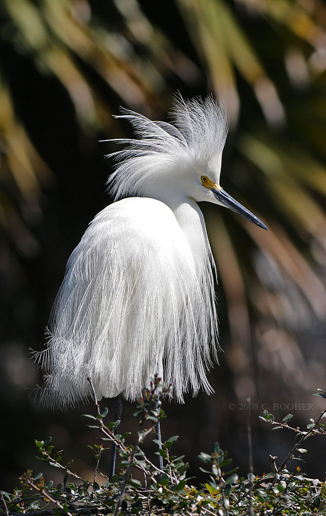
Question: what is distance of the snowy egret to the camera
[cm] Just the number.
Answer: 88.8

